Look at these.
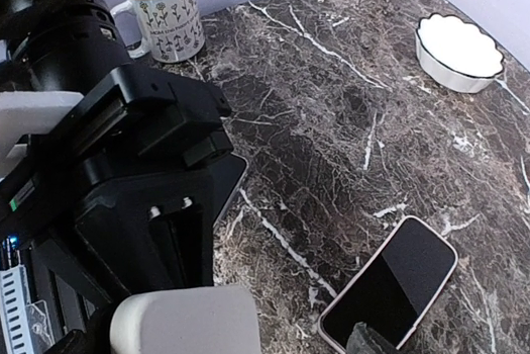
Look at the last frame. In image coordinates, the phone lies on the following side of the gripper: right.
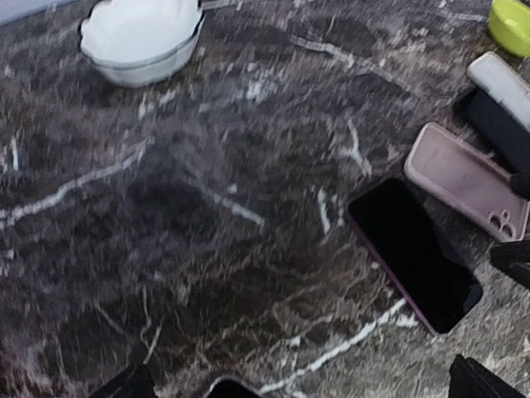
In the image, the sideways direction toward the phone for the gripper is right.
